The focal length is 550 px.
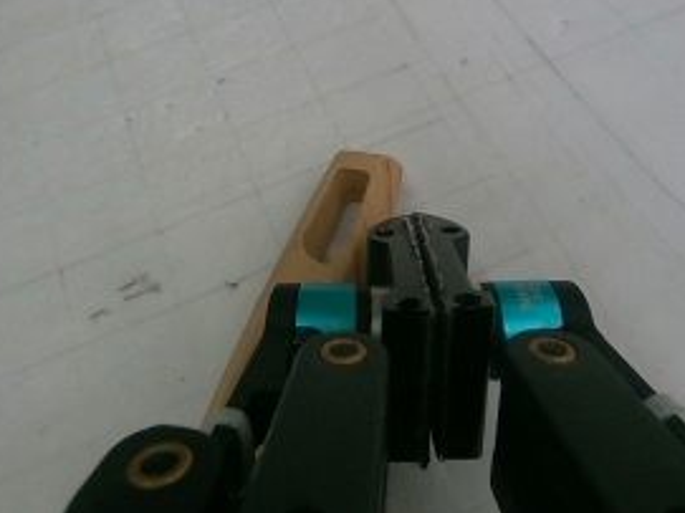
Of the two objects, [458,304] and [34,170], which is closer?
[458,304]

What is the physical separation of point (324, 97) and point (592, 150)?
6.5cm

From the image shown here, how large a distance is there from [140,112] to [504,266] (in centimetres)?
9.7

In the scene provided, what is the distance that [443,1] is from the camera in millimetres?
147

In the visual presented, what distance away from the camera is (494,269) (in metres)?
0.11

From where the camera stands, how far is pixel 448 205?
120mm

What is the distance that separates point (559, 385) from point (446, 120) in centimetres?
8.3

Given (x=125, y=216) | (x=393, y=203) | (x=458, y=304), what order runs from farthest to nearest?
(x=125, y=216) > (x=393, y=203) > (x=458, y=304)

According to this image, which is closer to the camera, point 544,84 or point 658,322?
point 658,322

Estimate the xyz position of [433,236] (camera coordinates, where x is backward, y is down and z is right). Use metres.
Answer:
(-0.089, -0.003, 0.015)

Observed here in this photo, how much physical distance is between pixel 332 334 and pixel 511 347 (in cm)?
2.3

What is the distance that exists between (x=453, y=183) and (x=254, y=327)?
0.06 metres

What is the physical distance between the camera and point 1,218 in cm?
13.0

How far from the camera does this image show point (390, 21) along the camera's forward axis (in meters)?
0.14

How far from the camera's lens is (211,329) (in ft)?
0.37

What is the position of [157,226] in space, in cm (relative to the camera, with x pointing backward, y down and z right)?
(-12.5, -0.7, -4.1)

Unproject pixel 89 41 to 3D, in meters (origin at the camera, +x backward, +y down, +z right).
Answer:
(-0.152, -0.060, -0.070)

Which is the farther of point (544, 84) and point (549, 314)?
point (544, 84)

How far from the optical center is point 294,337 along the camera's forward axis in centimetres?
7.8

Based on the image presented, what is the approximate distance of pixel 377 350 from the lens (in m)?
0.07

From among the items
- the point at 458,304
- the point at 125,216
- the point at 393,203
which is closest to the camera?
the point at 458,304

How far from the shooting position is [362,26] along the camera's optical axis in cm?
14.5

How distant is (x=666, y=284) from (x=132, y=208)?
0.12 meters
